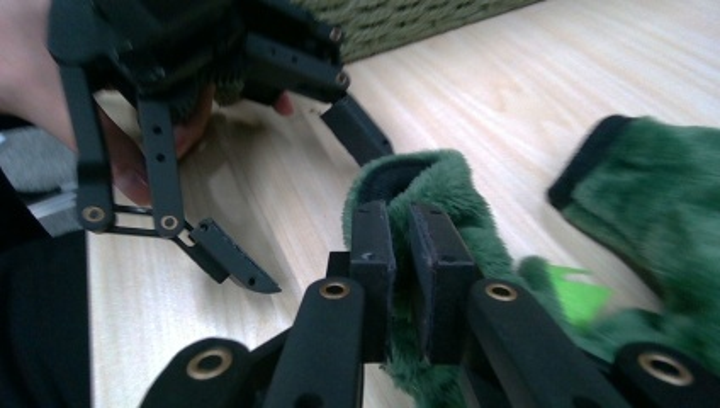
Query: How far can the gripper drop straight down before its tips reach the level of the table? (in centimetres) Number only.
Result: 5.5
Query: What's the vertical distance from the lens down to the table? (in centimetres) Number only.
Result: 15.0
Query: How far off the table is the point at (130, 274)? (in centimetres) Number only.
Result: 0.0
